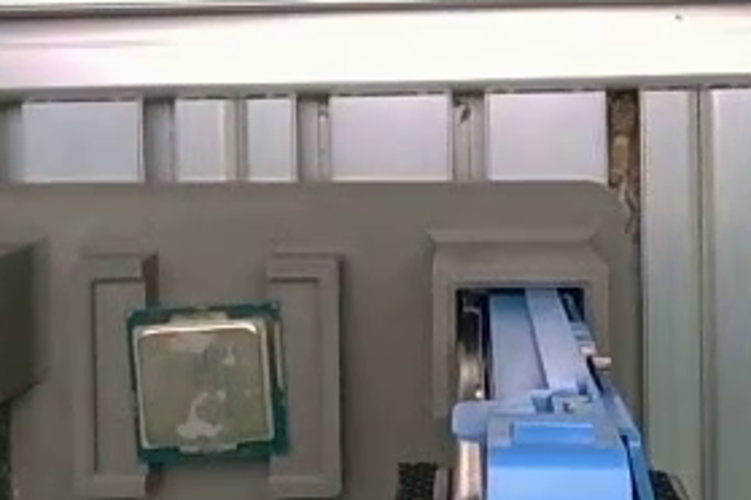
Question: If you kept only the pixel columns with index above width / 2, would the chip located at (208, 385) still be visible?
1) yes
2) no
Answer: 2) no

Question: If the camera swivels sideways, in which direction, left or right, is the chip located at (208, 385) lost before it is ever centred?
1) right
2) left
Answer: 1) right

